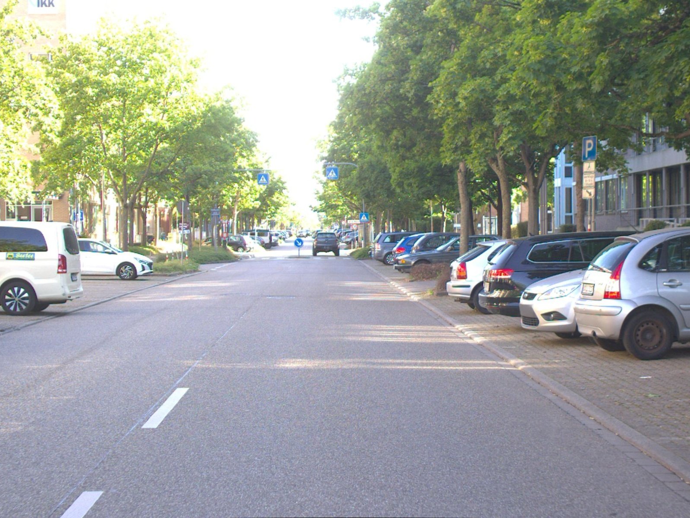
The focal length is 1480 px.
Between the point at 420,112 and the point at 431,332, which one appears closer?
the point at 431,332

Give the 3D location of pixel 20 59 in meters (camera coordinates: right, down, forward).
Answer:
(-11.69, -7.12, 53.16)

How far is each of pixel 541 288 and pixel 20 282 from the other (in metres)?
13.1

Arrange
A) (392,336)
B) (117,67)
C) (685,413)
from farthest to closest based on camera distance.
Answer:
(117,67) → (392,336) → (685,413)

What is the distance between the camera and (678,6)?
68.4 ft

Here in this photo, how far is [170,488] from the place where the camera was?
29.5ft

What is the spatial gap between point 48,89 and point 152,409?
40192 millimetres

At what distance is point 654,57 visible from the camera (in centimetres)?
2255

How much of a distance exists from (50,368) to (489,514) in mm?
9889

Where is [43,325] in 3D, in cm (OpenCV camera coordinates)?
(-529, 115, 2595)

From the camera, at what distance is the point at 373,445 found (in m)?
10.8

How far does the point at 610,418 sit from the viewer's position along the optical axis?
40.2 ft

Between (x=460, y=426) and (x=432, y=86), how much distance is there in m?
22.8

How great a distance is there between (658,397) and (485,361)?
4295 millimetres

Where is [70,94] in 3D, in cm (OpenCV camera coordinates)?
(-982, -583, 5272)

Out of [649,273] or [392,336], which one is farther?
[392,336]

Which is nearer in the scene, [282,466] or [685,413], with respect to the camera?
[282,466]

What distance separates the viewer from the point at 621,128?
38.8 metres

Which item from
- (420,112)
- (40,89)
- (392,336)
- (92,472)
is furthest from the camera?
(40,89)

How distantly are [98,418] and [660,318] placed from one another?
743 centimetres

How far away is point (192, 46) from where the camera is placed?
188 ft

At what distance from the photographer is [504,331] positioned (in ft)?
73.4

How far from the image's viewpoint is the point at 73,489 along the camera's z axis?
887 cm
